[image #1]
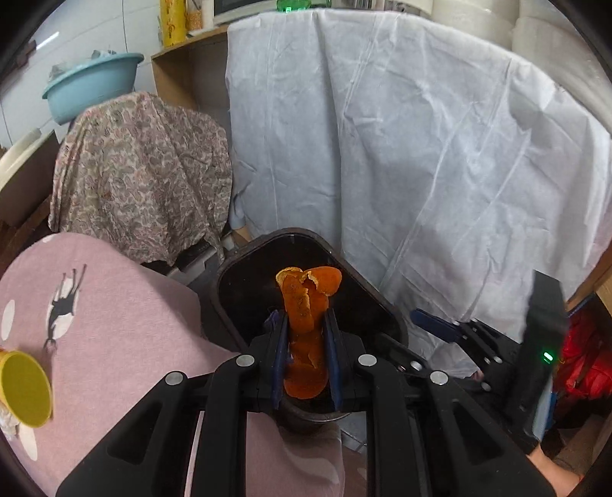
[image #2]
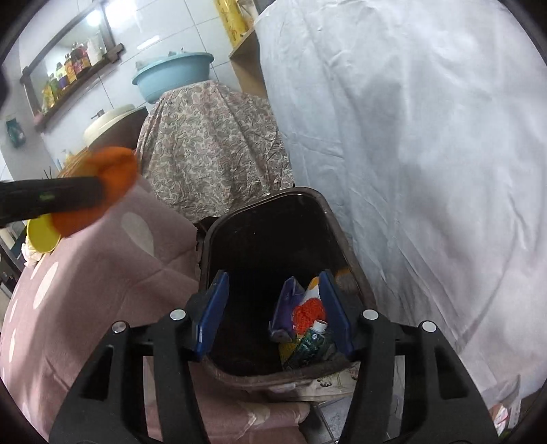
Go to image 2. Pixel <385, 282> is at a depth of 27 centimetres.
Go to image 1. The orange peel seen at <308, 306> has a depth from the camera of 10 centimetres.
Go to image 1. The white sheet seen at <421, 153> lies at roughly 24 centimetres from the camera.
